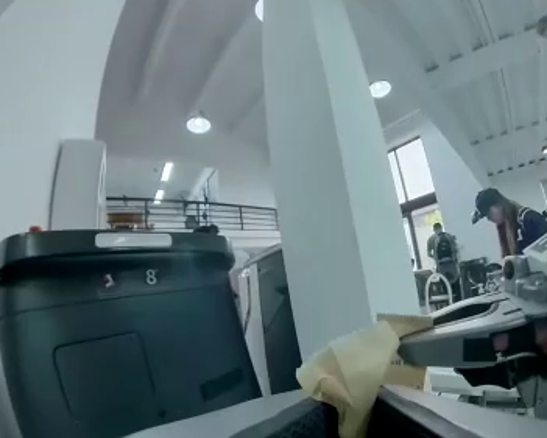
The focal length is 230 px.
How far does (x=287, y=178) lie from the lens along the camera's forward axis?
603 millimetres

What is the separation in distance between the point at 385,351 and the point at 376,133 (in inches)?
23.81

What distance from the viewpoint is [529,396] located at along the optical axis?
3.02 inches

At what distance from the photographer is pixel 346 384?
7.0 cm

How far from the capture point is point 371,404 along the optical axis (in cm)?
6.8

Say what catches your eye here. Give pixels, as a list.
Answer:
- beige paper-backed clear plastic packet (345,379)

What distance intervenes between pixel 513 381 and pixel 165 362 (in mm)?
533

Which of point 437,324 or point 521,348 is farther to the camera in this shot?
point 437,324

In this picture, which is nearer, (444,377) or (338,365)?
(338,365)

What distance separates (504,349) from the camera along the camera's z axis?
94 mm

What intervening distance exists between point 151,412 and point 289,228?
1.586 feet

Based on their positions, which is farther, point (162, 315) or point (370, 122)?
point (370, 122)

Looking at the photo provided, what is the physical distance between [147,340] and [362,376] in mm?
462

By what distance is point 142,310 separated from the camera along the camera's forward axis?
0.43 m

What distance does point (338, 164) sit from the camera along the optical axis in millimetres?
464

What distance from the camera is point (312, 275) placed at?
507 mm

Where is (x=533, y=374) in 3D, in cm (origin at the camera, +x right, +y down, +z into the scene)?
(18.9, 11.3, 7.9)

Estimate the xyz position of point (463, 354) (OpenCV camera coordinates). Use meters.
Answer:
(0.131, 0.095, 0.111)
